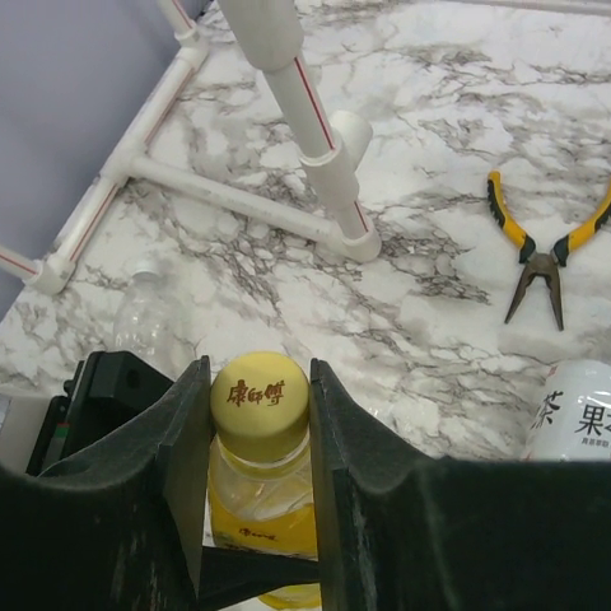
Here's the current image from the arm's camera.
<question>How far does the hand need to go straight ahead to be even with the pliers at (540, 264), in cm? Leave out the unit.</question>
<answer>22.4</answer>
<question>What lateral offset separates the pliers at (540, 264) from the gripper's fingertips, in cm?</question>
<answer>right 22.7</answer>
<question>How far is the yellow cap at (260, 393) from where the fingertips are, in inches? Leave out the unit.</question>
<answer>0.5</answer>
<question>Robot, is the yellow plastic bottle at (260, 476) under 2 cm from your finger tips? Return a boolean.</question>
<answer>False</answer>
